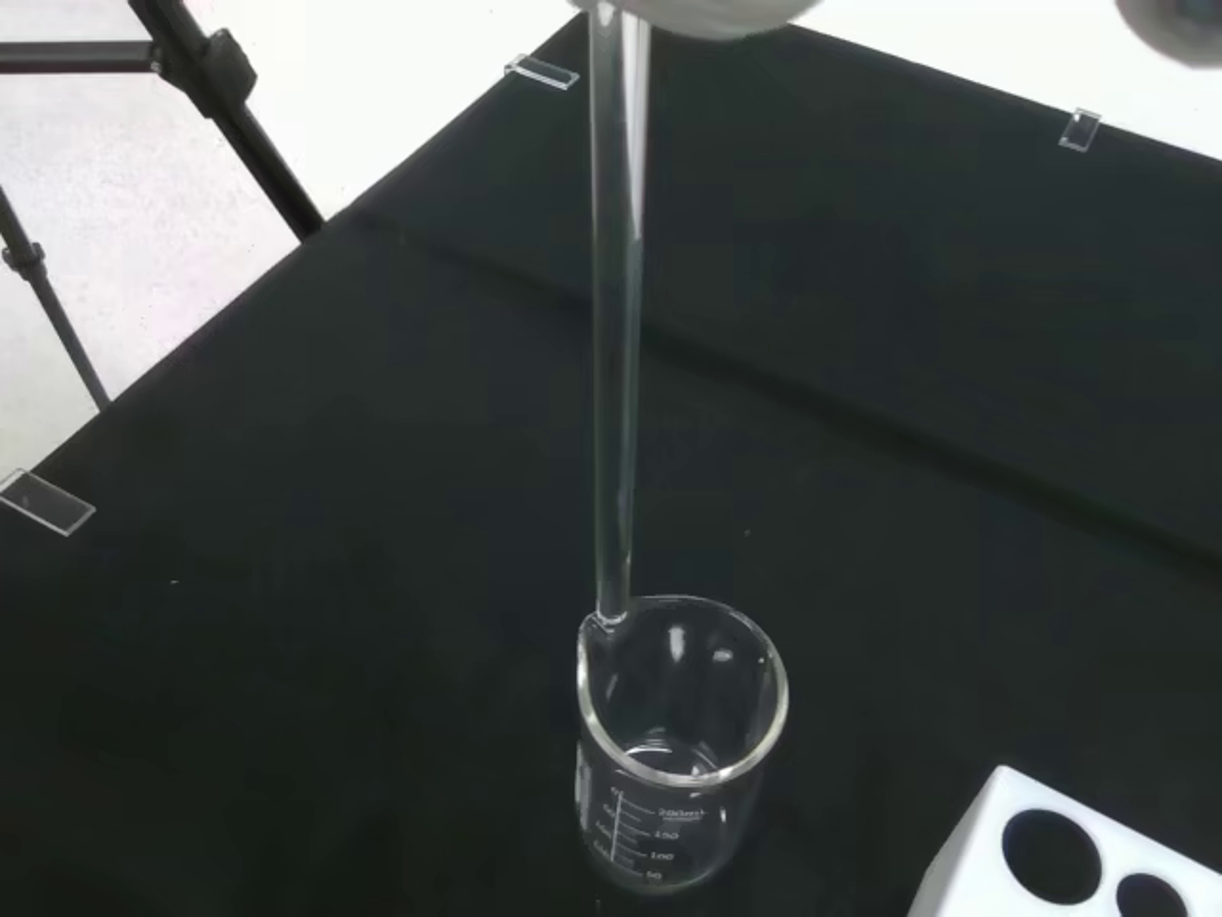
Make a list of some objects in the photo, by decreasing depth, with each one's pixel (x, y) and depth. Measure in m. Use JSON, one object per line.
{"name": "black tripod", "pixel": [214, 73], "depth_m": 0.632}
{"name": "clear glass beaker", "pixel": [682, 702], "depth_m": 0.425}
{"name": "white rack with holes", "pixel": [1022, 849], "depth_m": 0.359}

